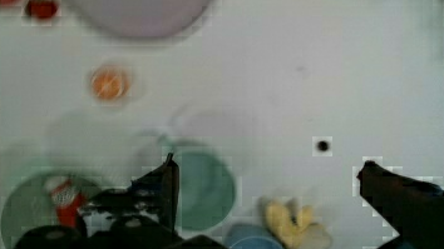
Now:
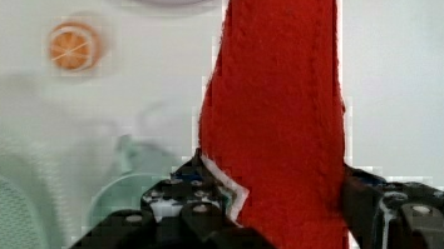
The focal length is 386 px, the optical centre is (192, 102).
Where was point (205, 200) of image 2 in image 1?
on the gripper
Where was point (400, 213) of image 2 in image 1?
on the gripper
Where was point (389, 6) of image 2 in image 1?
out of view
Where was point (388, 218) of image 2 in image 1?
on the gripper
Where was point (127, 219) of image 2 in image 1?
on the gripper
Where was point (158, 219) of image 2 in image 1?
on the gripper
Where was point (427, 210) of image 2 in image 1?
on the gripper
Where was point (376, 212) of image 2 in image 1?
on the gripper
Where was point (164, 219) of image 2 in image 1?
on the gripper
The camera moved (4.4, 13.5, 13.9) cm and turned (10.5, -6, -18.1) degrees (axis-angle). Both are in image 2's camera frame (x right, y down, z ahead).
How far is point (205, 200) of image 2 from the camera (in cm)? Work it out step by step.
Match in image 1: it moves with the camera, so can't triangulate
Depth by eye ≈ 11.7 cm
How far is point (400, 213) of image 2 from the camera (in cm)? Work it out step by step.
Match in image 1: it moves with the camera, so can't triangulate
Depth by eye ≈ 11.2 cm
